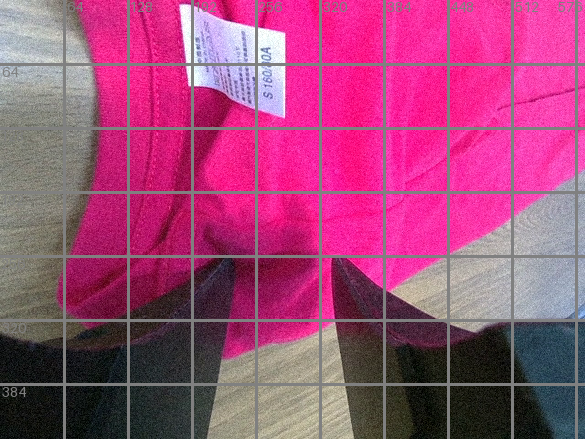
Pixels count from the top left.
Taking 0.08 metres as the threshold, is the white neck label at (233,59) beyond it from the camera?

yes

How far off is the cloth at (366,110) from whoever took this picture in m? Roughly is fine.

The cloth at (366,110) sits about 0.16 metres away.

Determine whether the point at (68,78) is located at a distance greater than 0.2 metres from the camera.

no

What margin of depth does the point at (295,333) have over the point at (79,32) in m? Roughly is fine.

My estimate is 0.06 metres.

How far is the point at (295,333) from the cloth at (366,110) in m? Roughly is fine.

It's about 0.11 metres.

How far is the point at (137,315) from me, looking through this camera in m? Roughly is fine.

The point at (137,315) sits about 0.09 metres away.

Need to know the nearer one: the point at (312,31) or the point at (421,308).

Closer: the point at (312,31)

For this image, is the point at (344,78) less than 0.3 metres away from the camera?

yes

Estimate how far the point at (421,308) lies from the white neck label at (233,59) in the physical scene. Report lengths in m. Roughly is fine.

Estimated: 0.23 metres.

